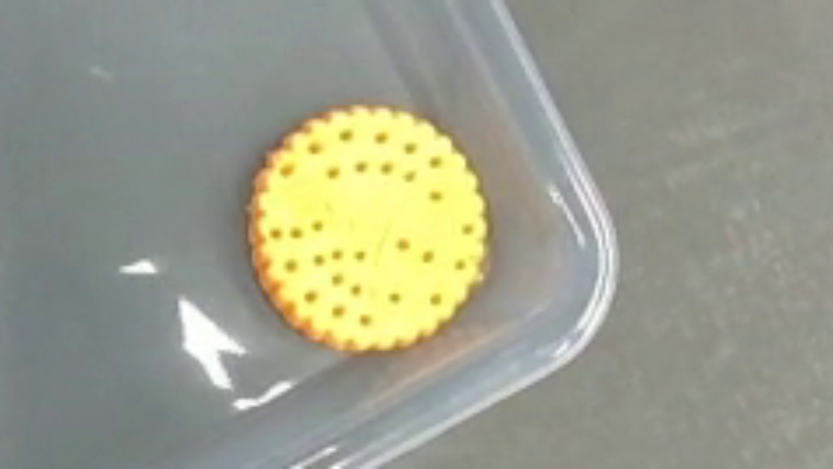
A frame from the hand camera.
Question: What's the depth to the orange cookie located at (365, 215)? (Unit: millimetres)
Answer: Looks like 269 mm.

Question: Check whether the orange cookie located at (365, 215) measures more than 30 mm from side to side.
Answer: yep

